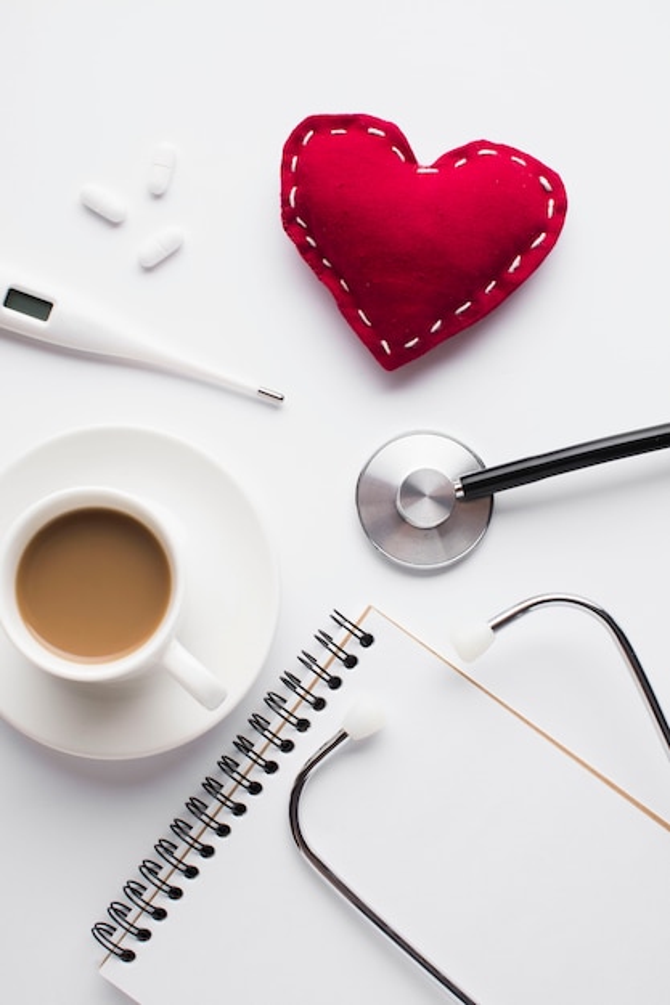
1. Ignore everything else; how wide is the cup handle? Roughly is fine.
0.01 m
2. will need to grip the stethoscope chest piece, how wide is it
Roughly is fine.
0.05 m
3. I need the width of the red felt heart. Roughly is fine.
0.09 m
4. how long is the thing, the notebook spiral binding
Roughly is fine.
0.14 m
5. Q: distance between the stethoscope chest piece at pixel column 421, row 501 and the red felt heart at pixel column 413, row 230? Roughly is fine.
0.09 m
